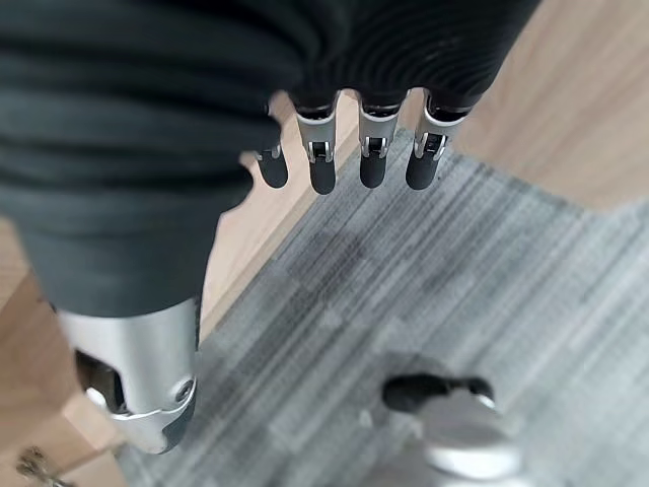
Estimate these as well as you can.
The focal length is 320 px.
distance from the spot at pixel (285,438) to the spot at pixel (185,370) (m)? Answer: 0.623
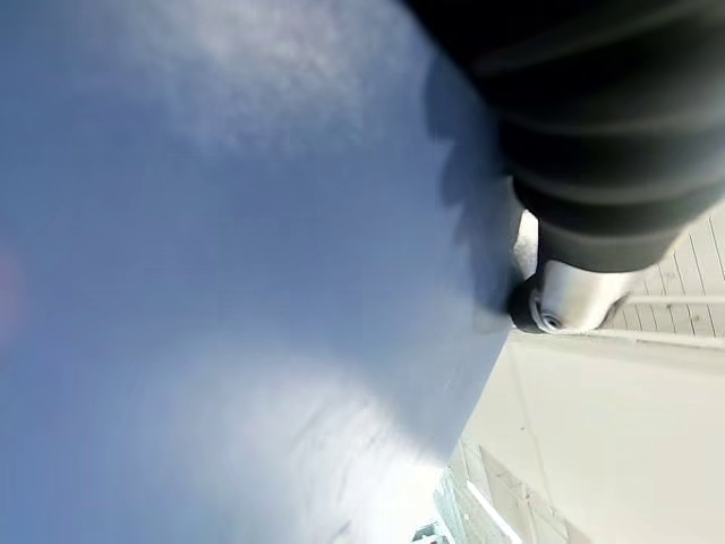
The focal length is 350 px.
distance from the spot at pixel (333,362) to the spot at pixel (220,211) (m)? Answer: 0.034
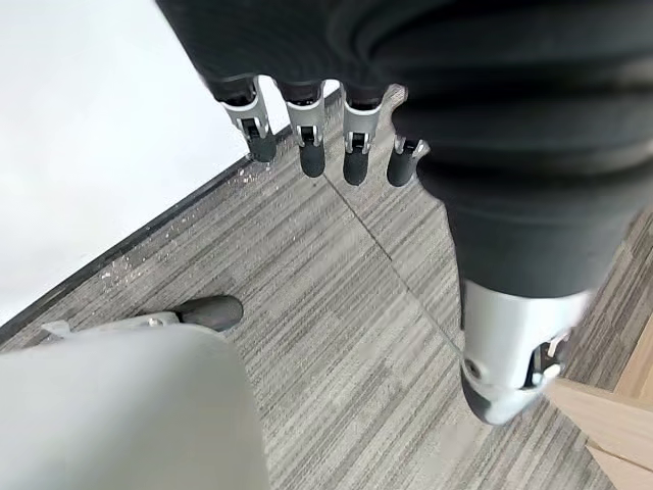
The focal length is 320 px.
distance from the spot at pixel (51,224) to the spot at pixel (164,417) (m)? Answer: 0.391
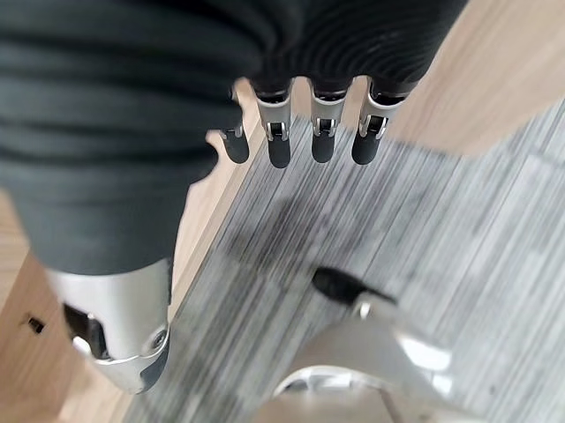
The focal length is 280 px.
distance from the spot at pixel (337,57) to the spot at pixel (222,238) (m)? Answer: 0.616
